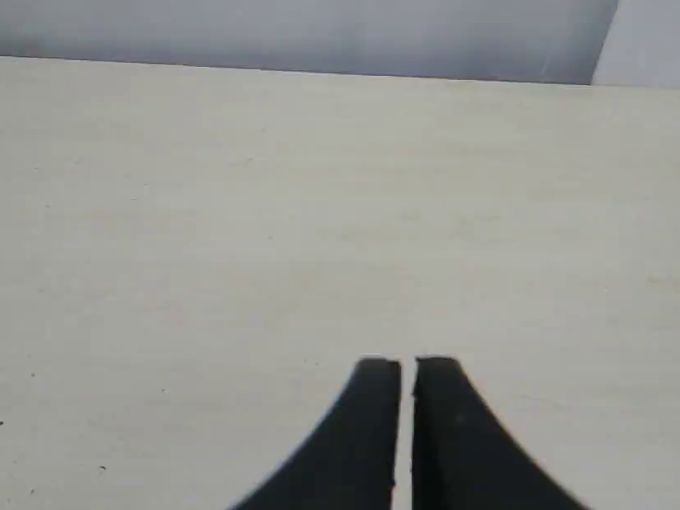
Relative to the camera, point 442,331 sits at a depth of 394mm.
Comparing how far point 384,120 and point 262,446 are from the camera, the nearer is point 262,446.
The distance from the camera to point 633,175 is 554mm.
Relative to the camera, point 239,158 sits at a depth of 540mm.
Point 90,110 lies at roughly 588mm from the camera.
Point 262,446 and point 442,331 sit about 119mm from each other.
